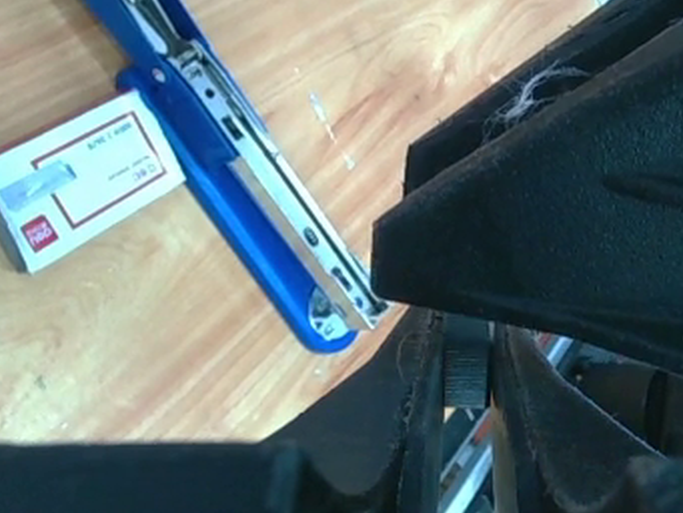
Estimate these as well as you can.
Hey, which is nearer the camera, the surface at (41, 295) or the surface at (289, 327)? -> The surface at (41, 295)
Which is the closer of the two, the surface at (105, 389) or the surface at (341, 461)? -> The surface at (341, 461)
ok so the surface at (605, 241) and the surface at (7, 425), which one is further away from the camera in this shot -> The surface at (7, 425)
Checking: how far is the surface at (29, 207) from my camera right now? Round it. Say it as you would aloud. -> Twenty-eight centimetres
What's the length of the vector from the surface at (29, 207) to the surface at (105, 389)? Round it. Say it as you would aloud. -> Seven centimetres
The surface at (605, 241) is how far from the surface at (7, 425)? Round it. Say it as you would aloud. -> Twenty-four centimetres
